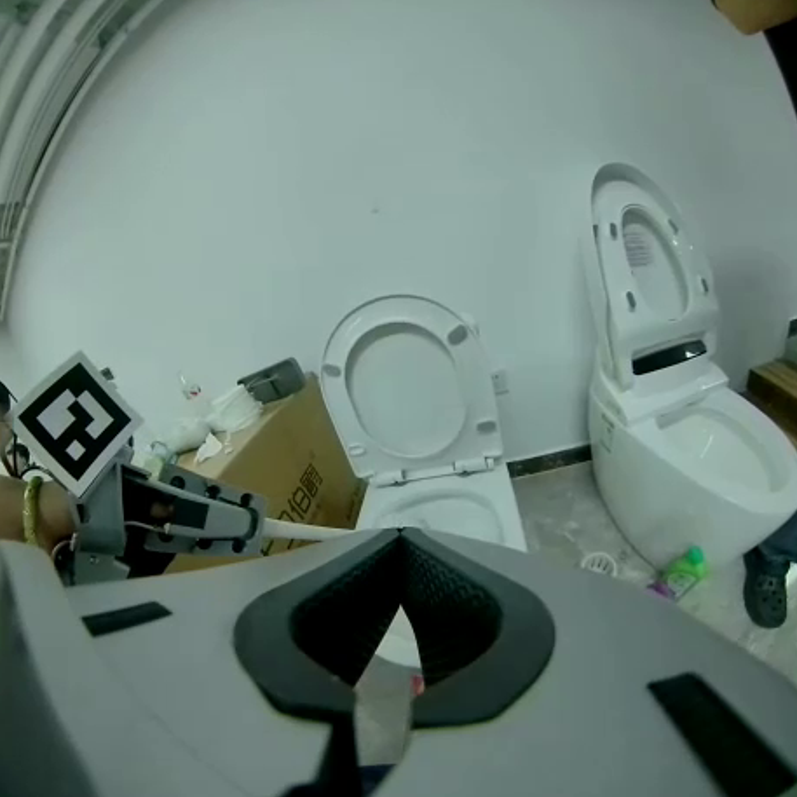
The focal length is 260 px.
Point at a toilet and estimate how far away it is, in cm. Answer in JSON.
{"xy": [408, 395], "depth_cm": 55.3}
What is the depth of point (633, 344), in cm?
49.2
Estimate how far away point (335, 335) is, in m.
0.523
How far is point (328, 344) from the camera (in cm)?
53.2
